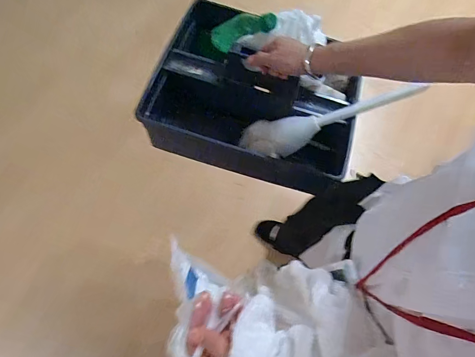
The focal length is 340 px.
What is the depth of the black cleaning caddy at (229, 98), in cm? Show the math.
Edges: (153, 70), (355, 133)
Actual size ~ 41.0 cm
Apparent size = sqrt((355 - 153)**2 + (133 - 70)**2) = 212 px
Distance from the camera = focal length * actual size / apparent size = 340 * 41.0 / 212 = 65.8 cm
